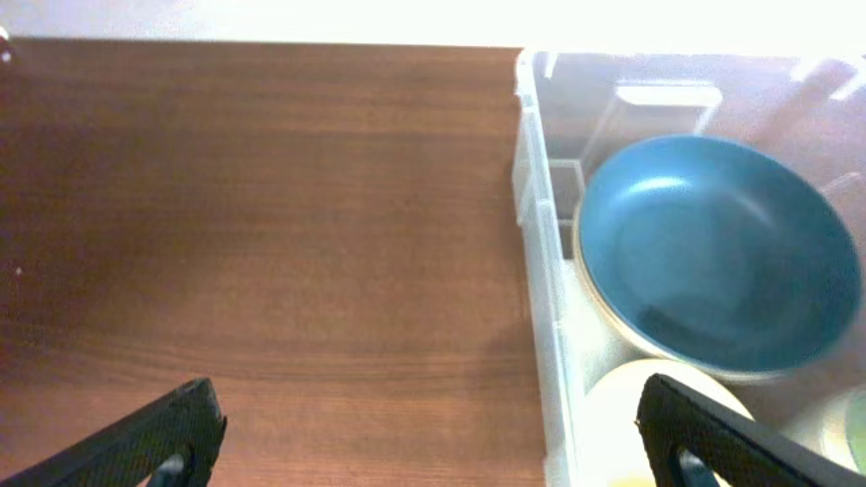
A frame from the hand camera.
Using the camera on the wrist, should the hand be nudged up or down to point right at the container located at (x=780, y=103)?
Up, in its own frame.

Teleop check — nudging the hand 200 millimetres forward, would it still be short of the container located at (x=780, y=103)? Answer yes or no.
Yes

Approach-axis distance from fingertips to the blue bowl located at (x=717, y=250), please. A rough figure will do.
Close to 271 millimetres.

Should the hand be moved left or right to match up with the blue bowl?
Should be right.

L/R offset to the container located at (x=780, y=103) from the tips? A rough figure will do.
Roughly 304 millimetres right.

